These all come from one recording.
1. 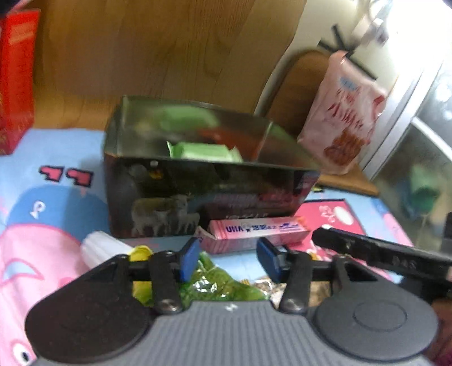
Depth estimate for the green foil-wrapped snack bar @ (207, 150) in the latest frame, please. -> It's about 8.4 inches away.
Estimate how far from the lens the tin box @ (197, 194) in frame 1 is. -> Close to 6.4 inches.
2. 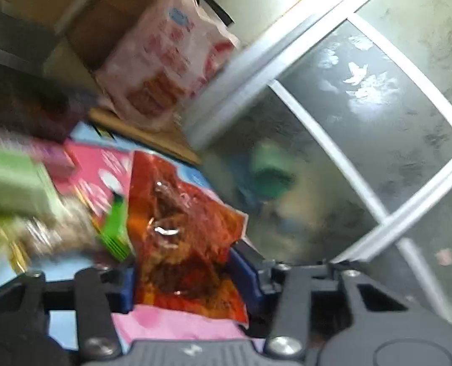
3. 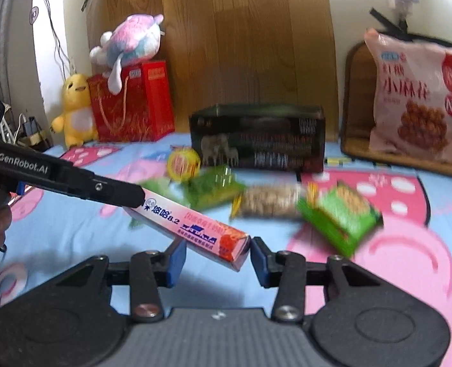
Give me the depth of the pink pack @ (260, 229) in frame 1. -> That's 7.8 inches.
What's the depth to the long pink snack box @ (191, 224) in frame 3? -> Close to 5.6 inches.
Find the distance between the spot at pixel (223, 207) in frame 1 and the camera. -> I'd say 7.2 inches.
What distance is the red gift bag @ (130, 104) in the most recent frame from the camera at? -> 20.6 inches from the camera.
